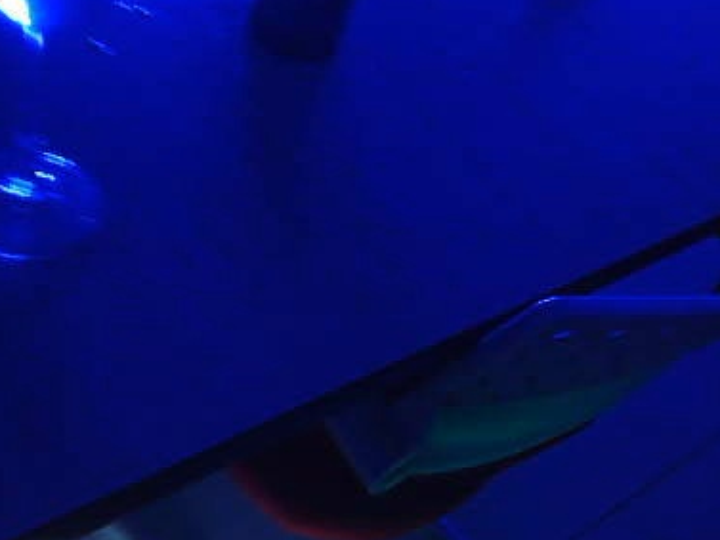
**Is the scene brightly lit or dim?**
dim

**Tell me which of the point at (554,353) and the point at (363,371) sits nearer to the lens.**
point at (363,371)

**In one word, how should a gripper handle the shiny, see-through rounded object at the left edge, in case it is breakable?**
gently

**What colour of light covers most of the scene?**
blue

